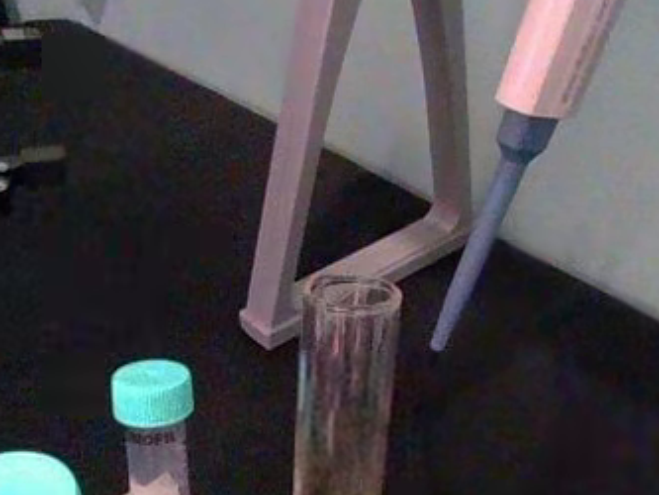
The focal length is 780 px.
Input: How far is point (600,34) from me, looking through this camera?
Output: 23.9 centimetres
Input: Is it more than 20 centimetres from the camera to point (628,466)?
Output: yes
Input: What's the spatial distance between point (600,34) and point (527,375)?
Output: 19.4 centimetres
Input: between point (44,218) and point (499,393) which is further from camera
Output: point (44,218)
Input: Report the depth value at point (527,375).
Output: 38.6 centimetres
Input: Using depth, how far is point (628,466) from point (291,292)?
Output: 17.3 centimetres
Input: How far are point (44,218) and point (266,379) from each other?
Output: 20.8 centimetres
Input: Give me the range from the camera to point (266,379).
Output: 37.7 centimetres
